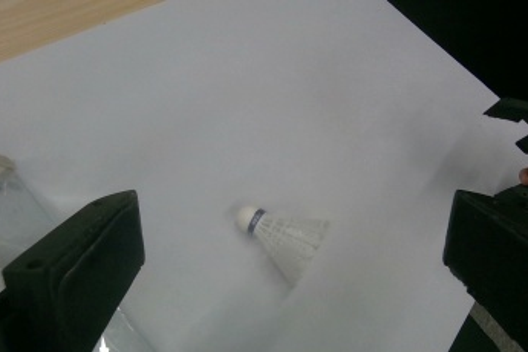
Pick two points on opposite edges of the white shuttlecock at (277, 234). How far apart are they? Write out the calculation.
True span: about 8.4 cm
Edge pixels: (239, 212), (313, 255)
Span in the image = sqrt((313 - 239)^2 + (255 - 212)^2) = 86 px
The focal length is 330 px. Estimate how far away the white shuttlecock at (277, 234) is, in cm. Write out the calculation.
Distance from the camera = focal length * true span / span in the image = 330 * 8.4 / 86 = 32.2 cm
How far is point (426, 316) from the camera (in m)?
0.334
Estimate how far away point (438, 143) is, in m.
0.436
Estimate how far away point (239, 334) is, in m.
0.281
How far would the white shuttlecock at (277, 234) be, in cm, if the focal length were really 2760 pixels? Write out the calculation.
Distance from the camera = focal length * true span / span in the image = 2760 * 8.4 / 86 = 269.6 cm
